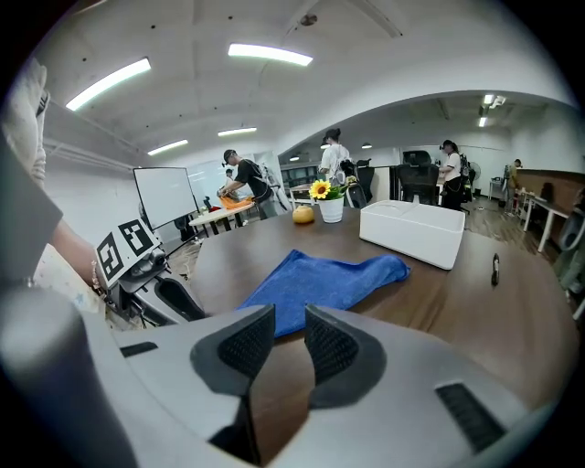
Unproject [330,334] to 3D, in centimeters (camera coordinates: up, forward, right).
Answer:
(-5.9, 7.3, 2.4)

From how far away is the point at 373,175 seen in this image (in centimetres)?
222.9

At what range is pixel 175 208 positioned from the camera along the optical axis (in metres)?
1.89

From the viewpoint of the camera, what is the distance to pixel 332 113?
2.42 meters

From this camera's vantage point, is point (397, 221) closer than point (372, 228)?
Yes

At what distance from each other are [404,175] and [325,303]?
6.273 ft

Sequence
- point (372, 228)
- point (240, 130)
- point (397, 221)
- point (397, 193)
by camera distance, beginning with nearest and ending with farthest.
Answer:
1. point (397, 221)
2. point (372, 228)
3. point (397, 193)
4. point (240, 130)

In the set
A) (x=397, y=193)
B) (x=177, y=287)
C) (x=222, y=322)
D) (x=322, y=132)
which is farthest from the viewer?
(x=322, y=132)

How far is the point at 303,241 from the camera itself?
1.446 ft

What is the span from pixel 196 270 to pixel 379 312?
478 mm

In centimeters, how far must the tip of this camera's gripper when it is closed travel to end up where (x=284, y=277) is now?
17.8

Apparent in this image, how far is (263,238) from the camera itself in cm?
52.9

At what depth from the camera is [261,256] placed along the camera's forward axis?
399mm

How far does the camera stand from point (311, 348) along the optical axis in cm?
9.2

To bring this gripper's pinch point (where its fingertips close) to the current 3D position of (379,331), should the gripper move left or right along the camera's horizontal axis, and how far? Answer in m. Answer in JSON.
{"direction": "right", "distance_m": 0.055}

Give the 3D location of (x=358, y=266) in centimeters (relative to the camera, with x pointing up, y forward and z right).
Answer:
(-5.7, 25.6, 13.3)

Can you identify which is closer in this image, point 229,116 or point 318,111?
point 318,111

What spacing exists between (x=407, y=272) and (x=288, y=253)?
0.944ft

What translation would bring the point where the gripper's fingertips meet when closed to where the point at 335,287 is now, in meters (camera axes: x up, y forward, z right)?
(-0.035, 0.123, 0.085)

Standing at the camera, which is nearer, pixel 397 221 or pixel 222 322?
pixel 222 322

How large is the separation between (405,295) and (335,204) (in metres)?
0.40

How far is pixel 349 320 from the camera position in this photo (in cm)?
7.4

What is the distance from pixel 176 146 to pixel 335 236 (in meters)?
5.42

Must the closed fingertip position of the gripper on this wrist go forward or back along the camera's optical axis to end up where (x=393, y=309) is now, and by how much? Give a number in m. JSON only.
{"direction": "forward", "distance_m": 0.060}

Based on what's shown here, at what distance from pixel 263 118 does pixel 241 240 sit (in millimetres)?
5349

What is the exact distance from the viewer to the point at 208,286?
0.973 ft

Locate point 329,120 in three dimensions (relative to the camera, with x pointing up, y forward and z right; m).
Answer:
(2.715, 2.566, 0.870)
